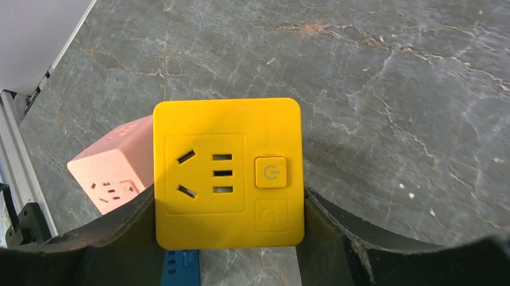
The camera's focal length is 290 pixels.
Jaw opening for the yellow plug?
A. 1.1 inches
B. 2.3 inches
B. 2.3 inches
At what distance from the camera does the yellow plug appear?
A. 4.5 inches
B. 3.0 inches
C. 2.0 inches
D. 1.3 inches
A. 4.5 inches
